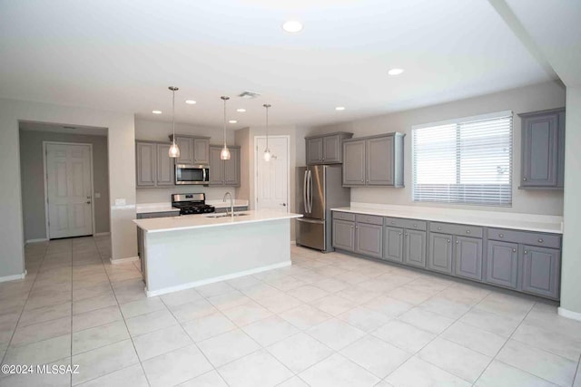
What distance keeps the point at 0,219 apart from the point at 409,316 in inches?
217

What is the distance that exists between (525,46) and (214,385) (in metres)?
3.76

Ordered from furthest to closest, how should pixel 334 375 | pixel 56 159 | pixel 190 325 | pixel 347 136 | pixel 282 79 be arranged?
1. pixel 56 159
2. pixel 347 136
3. pixel 282 79
4. pixel 190 325
5. pixel 334 375

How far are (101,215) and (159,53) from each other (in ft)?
21.1

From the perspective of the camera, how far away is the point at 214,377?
2209mm

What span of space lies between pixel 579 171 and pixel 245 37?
3480 mm

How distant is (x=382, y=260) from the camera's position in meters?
5.12

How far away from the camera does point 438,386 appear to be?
2104mm

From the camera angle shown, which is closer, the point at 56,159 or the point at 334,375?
the point at 334,375

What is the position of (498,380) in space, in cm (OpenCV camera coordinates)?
(150, 134, 217)

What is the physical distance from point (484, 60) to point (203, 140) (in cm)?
495

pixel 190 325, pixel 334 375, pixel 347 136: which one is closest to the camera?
pixel 334 375

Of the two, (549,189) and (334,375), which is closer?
(334,375)

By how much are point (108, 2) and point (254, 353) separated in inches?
110

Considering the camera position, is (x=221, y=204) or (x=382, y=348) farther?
(x=221, y=204)

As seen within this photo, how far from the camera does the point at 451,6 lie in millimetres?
2061

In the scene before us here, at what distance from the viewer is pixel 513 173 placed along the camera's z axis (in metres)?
4.03

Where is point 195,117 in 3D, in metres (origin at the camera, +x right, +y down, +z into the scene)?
(-1.77, -1.42, 5.65)

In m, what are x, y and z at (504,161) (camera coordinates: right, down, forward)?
(2.92, -0.43, 4.13)

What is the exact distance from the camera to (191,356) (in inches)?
97.1

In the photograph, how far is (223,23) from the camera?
2271 mm

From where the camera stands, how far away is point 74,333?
283cm

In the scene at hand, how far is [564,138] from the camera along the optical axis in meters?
3.40
